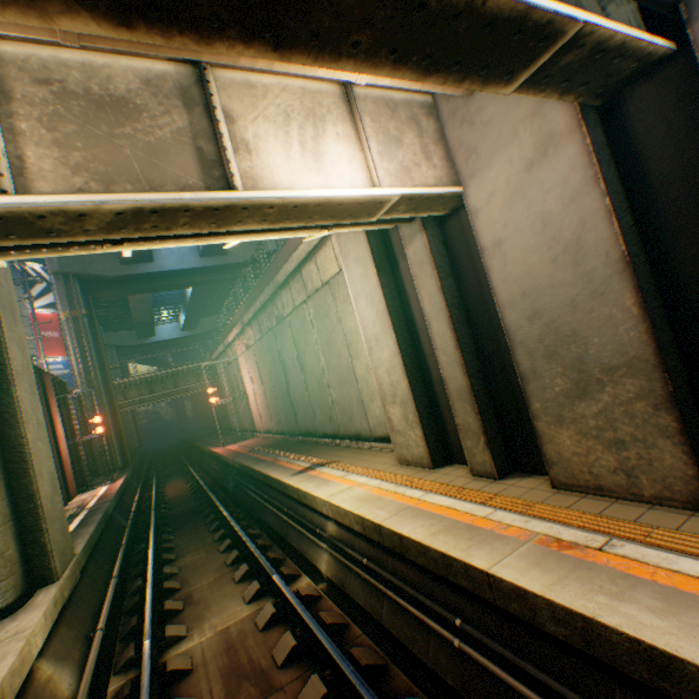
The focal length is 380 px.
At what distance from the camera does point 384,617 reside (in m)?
5.15

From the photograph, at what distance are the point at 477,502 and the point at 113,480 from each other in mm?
19816

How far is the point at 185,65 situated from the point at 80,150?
149 centimetres

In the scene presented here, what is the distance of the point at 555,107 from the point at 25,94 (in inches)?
198

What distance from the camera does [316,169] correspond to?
439 centimetres

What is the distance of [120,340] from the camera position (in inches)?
1904

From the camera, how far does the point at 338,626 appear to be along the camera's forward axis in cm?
528

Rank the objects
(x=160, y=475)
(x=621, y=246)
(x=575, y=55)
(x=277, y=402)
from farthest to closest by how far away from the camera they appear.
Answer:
1. (x=160, y=475)
2. (x=277, y=402)
3. (x=621, y=246)
4. (x=575, y=55)

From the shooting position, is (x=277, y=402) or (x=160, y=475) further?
(x=160, y=475)

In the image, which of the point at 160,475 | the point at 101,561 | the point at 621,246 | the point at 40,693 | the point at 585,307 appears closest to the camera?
the point at 621,246

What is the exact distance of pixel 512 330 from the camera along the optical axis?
16.5 ft

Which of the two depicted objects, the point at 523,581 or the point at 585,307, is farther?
the point at 585,307

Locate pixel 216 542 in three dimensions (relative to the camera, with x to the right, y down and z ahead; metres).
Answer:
(-3.55, 5.14, 9.94)

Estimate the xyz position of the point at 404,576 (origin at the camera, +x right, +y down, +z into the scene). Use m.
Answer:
(0.73, 3.02, 5.01)

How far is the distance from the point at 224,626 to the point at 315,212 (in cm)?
652

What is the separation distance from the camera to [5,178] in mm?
2988

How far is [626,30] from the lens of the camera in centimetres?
303

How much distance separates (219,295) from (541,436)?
1821 inches

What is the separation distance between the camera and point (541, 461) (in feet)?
18.0

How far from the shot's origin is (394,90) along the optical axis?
517cm

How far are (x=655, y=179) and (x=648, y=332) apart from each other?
4.86 ft

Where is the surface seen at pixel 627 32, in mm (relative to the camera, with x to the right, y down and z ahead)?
(2189, -2498, 3032)

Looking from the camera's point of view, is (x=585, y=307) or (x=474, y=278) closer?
(x=585, y=307)
